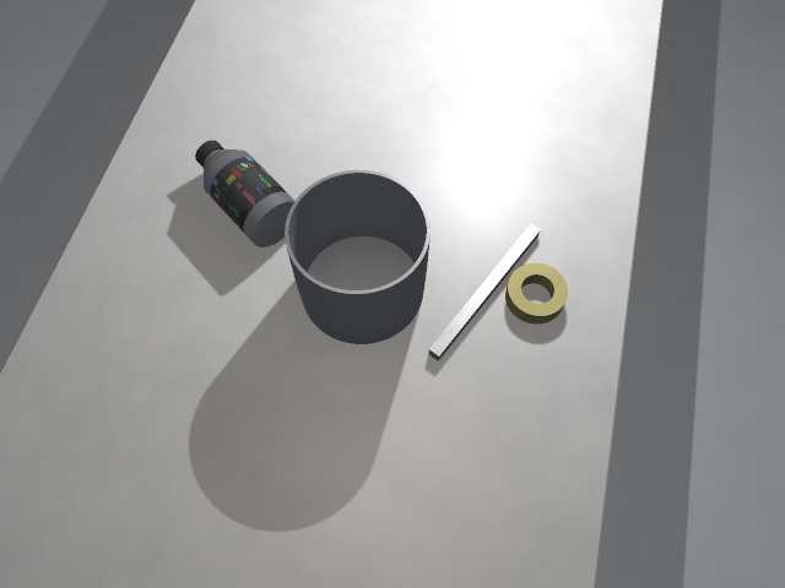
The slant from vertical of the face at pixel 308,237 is 1 degree.
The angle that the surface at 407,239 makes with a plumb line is 1 degree.
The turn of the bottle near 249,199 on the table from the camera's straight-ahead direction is 41 degrees.
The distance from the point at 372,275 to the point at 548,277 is 0.175 m.
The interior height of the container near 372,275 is 0.108 m.
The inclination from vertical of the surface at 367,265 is 90 degrees.
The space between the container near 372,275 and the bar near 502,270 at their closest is 0.033 m.
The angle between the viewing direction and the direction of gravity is 27 degrees.
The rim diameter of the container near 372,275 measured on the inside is 0.120 m.
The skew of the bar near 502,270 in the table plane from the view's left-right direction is 52 degrees.
